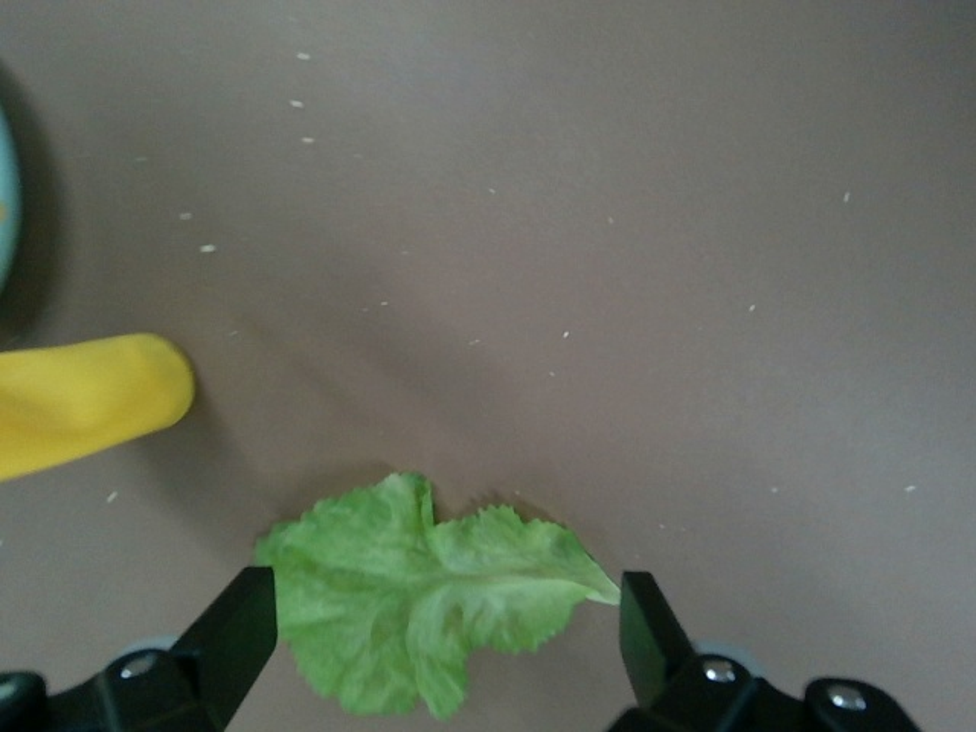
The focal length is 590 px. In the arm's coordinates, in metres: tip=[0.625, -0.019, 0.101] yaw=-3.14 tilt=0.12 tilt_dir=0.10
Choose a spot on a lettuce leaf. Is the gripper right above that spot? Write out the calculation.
Lettuce leaf: pixel (391, 593)
Spot straight below the gripper: (492, 469)
Error right in the image ≈ -0.048 m
Error up in the image ≈ -0.059 m
Image right, in the arm's axes = (cos(yaw), sin(yaw)) = (cos(-3.14), sin(-3.14)) = (-1.000, -0.002)
Image up, in the arm's axes = (-sin(yaw), cos(yaw)) = (0.002, -1.000)
Move = error right × image right + error up × image up = -0.048 × (-1.000, -0.002) + (-0.059) × (0.002, -1.000) = (0.048, 0.059) m
Target = tip + move = (0.625, -0.019) + (0.048, 0.059) = (0.673, 0.040) m
Length of the move = √(0.048² + 0.059²) = 0.076 m
Lined up (within 0.02 m)? 0.076 ≥ 0.02, so no
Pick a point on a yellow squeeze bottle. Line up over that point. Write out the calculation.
Yellow squeeze bottle: pixel (77, 400)
Spot straight below the gripper: (492, 469)
Error right in the image ≈ -0.149 m
Error up in the image ≈ 0.042 m
Image right, in the arm's axes = (cos(yaw), sin(yaw)) = (cos(-3.14), sin(-3.14)) = (-1.000, -0.002)
Image up, in the arm's axes = (-sin(yaw), cos(yaw)) = (0.002, -1.000)
Move = error right × image right + error up × image up = -0.149 × (-1.000, -0.002) + 0.042 × (0.002, -1.000) = (0.149, -0.042) m
Target = tip + move = (0.625, -0.019) + (0.149, -0.042) = (0.774, -0.061) m
Length of the move = √(0.149² + (-0.042)²) = 0.155 m
Lined up to begin with (within 0.02 m)? 0.155 ≥ 0.02, so no
